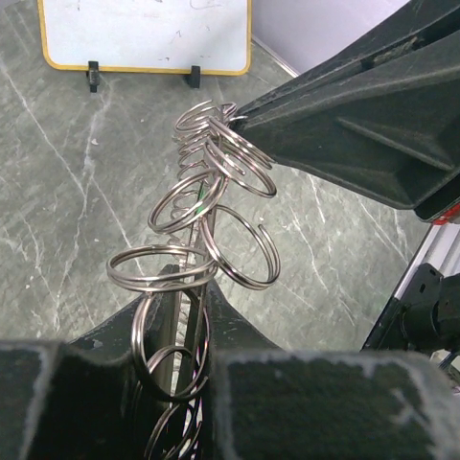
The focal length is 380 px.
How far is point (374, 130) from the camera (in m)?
0.130
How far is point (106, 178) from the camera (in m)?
0.494
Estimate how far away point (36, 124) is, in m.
0.499
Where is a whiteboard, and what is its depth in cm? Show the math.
Pixel: (132, 35)
Edge pixels: (42, 37), (250, 37)
Size in the image = 250 - 42 = 208 px
Real size ~ 29.9 cm
Depth = focal length * real size / size in the image = 380 * 29.9 / 208 = 54.6 cm
